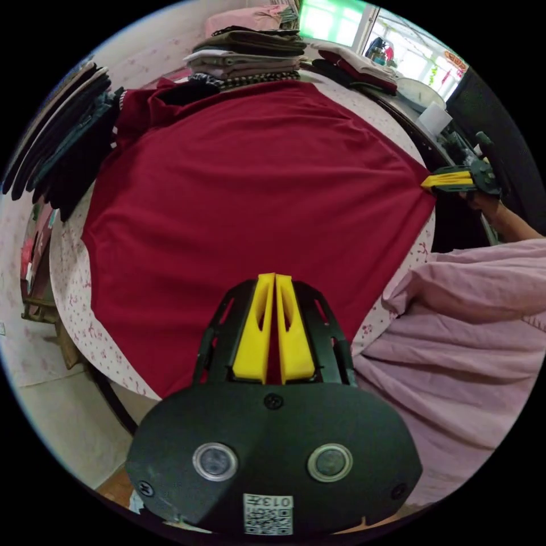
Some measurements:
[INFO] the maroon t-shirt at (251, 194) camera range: 6.9 in
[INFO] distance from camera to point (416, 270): 6.5 in
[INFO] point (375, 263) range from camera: 6.7 in
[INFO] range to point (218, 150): 7.3 in
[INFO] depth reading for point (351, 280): 6.5 in
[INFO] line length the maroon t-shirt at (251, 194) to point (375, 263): 6.7 in
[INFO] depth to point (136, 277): 6.0 in
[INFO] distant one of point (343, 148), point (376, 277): point (343, 148)
